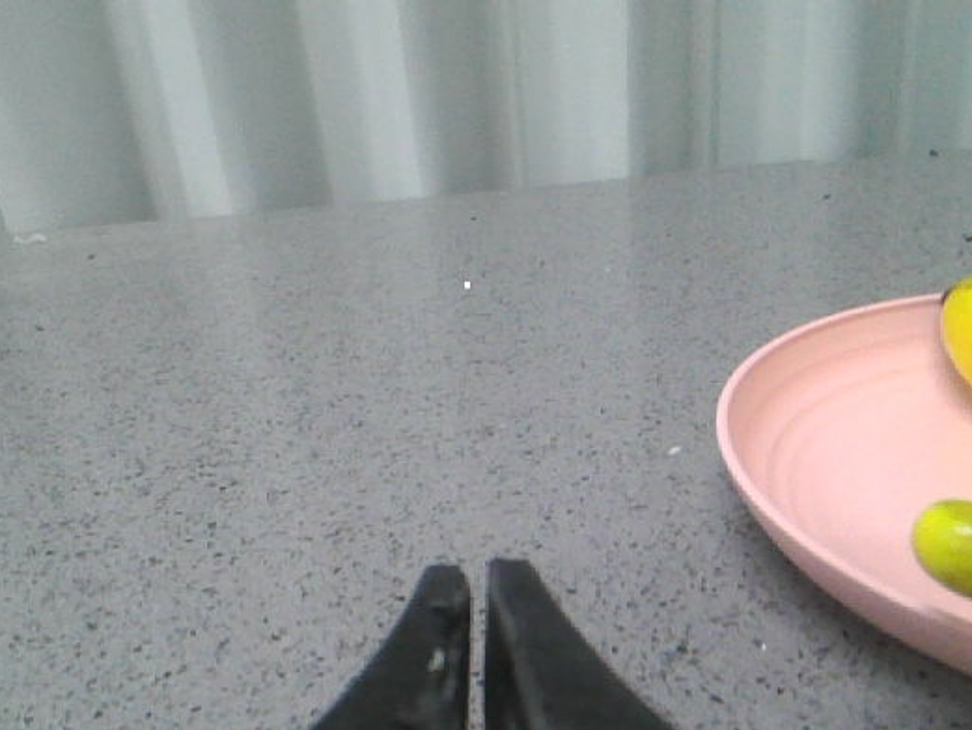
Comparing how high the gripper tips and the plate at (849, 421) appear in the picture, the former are lower.
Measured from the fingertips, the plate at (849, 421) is 22 cm away.
